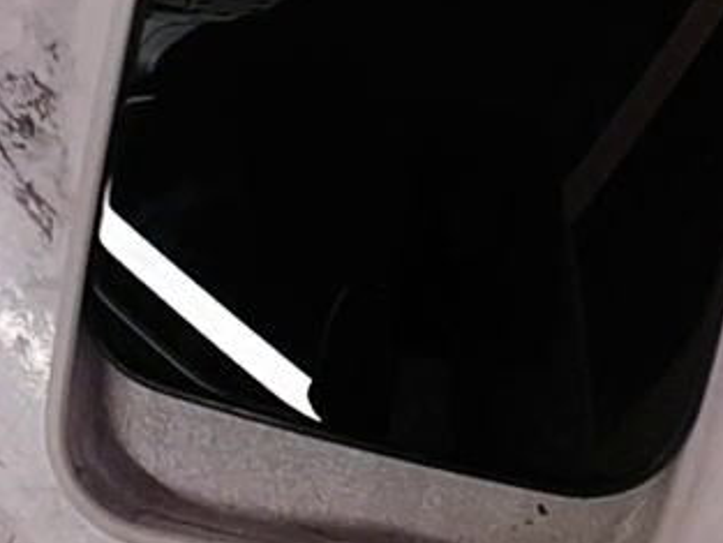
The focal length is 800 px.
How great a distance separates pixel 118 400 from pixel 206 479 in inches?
0.60

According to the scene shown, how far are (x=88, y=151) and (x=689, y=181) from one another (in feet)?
0.249

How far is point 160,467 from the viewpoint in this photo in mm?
99

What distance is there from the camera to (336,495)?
0.098 meters

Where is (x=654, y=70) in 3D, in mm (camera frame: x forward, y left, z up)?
(90, -36, 24)

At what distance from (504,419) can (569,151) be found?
0.032m

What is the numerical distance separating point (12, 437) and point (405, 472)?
0.053 metres

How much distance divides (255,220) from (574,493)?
0.051 meters

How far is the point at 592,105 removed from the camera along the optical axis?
0.091 meters

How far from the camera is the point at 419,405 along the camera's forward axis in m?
0.094

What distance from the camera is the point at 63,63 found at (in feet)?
0.321

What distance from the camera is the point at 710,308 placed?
3.61 inches

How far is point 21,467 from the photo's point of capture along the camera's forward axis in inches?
3.94

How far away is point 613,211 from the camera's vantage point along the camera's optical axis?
0.091m

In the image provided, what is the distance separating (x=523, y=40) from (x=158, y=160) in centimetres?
4.6

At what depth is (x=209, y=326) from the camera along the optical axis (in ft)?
0.309

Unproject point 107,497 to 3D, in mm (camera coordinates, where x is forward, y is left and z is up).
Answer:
(99, 33, -30)

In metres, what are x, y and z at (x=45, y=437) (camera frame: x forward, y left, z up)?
(0.100, 0.042, -0.023)
